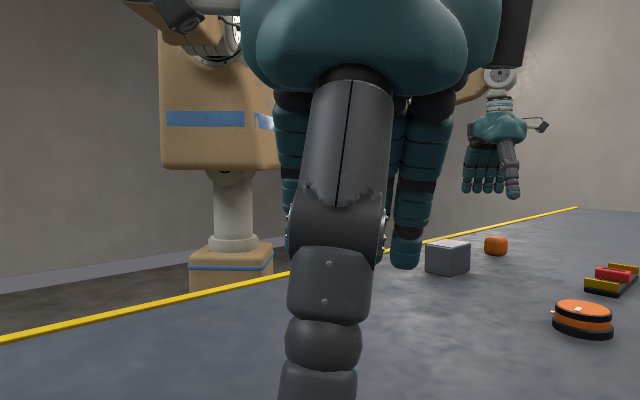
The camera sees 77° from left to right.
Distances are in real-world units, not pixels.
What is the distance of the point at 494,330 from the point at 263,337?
301mm

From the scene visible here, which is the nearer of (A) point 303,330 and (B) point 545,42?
(A) point 303,330

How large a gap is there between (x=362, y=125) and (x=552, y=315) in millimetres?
570

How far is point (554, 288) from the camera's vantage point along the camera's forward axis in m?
0.71

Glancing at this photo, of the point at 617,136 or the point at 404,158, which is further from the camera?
the point at 617,136

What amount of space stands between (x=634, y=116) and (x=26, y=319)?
455.5 cm

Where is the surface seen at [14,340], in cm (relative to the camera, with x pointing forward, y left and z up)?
(49.5, 37.5, -17.2)

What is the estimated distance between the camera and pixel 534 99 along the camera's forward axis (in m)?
3.44

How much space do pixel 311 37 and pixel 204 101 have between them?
74.5 centimetres

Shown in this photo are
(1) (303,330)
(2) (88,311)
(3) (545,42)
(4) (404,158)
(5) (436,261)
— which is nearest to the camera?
(1) (303,330)

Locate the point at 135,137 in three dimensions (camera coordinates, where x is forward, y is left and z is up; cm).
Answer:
(450.8, 206.0, 69.8)

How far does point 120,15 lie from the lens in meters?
4.32

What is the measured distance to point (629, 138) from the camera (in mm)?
2976

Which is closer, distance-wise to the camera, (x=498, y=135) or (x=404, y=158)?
(x=404, y=158)

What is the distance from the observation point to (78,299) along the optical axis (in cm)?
319.7

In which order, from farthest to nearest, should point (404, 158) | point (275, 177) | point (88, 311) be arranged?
1. point (275, 177)
2. point (88, 311)
3. point (404, 158)

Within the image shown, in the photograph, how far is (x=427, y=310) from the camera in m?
0.60

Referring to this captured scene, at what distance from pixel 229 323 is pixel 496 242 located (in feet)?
2.18

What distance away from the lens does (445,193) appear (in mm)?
4108

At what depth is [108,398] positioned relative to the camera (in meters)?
0.38

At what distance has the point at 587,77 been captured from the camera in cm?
314.7

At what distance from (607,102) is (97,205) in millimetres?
4777

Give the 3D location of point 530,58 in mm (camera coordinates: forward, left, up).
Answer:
(3442, -1795, 1206)
